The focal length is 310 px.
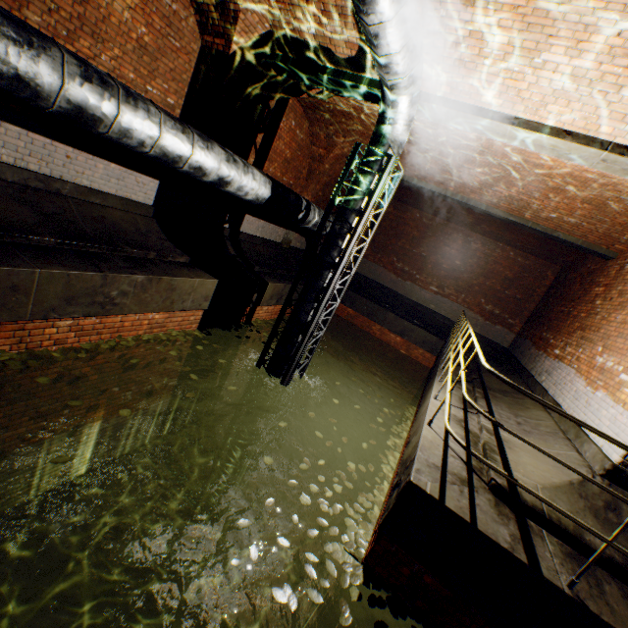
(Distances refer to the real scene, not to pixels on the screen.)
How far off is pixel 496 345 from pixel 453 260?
410 cm

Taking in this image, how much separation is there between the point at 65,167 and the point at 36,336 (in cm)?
311

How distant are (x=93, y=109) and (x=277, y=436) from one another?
9865 millimetres

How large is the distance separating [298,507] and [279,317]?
5.54 m

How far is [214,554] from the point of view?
6.55 m

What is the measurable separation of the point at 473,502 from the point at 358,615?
72.8 inches

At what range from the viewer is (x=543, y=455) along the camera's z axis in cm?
468

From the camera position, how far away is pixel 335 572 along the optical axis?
3.21 m

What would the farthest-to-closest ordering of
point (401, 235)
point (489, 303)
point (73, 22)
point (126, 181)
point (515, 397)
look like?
point (401, 235), point (489, 303), point (515, 397), point (126, 181), point (73, 22)

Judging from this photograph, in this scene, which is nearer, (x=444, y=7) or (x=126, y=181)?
(x=444, y=7)

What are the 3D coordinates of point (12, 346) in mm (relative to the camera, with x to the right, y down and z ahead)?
(-3782, 412, 3936)

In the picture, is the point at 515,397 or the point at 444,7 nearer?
the point at 444,7

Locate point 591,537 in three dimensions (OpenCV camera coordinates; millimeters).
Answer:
(2992, 2409, 3389)

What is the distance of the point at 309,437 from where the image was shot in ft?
38.1

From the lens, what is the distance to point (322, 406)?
13.4 metres

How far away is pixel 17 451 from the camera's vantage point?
470cm

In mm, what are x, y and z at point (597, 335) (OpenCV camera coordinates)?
(6005, 447, 6660)

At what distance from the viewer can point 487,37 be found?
12.4 ft

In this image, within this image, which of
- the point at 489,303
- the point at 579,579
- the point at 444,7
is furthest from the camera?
the point at 489,303

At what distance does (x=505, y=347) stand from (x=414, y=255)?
555 centimetres

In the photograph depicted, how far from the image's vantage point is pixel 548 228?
8.55 m

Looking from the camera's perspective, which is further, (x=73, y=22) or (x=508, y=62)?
(x=73, y=22)

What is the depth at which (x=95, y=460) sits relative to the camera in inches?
244
